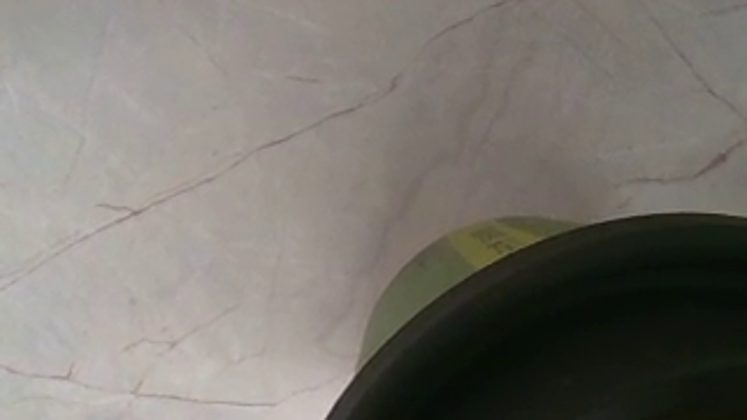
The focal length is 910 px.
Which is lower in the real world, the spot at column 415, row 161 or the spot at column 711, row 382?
It's the spot at column 415, row 161.
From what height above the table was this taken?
It's 19.6 centimetres up.
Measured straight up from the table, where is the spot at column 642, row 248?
It's 10.6 centimetres up.
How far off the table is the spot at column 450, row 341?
It's 10.8 centimetres up.
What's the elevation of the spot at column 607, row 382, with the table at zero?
It's 11.8 centimetres up.
